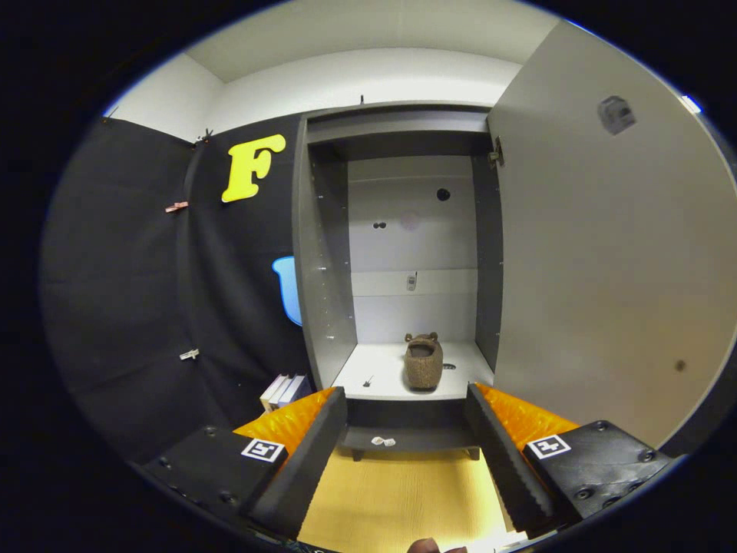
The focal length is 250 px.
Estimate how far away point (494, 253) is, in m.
0.481
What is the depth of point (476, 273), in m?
0.673
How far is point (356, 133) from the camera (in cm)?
35.8
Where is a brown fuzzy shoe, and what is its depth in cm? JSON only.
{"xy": [426, 359], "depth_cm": 45.7}
